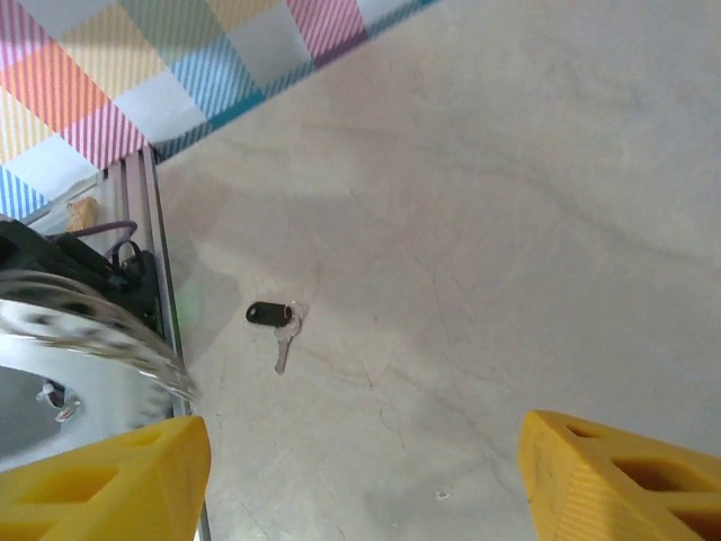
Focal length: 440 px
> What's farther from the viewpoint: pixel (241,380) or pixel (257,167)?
Pixel (257,167)
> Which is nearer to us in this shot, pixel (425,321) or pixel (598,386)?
Pixel (598,386)
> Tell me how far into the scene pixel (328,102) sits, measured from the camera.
Approx. 21.3in
